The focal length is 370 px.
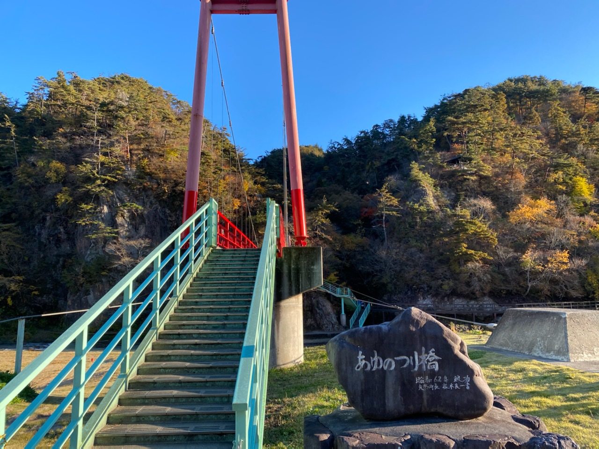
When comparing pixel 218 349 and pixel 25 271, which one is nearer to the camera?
pixel 218 349

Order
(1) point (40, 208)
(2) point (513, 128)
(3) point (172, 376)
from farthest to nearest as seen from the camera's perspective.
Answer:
(2) point (513, 128) > (1) point (40, 208) > (3) point (172, 376)

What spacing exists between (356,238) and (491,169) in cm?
1434

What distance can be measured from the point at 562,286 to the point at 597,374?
77.9ft

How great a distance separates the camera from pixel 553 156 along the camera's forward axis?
35.3 meters

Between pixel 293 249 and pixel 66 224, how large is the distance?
25674mm

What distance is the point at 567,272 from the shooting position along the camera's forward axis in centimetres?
2547

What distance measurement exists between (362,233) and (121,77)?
33.4 m

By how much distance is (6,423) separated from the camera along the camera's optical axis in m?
5.32

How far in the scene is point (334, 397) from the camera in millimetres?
6273

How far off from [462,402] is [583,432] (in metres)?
1.66

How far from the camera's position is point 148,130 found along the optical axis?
1140 inches

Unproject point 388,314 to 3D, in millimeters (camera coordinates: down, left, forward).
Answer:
(6779, -6709, 28125)

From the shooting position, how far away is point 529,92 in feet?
163

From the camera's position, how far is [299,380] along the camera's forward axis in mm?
8328

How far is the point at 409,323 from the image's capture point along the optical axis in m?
4.05

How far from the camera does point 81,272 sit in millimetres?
25188

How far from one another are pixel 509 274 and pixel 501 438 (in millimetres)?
27152

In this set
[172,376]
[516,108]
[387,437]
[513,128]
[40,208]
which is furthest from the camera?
[516,108]

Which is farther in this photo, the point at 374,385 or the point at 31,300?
the point at 31,300

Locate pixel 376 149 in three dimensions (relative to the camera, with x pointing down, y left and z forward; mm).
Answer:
(-8661, -8931, 43094)

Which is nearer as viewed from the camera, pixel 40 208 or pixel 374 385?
pixel 374 385

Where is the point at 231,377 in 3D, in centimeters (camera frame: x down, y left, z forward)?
(171, 76, 418)
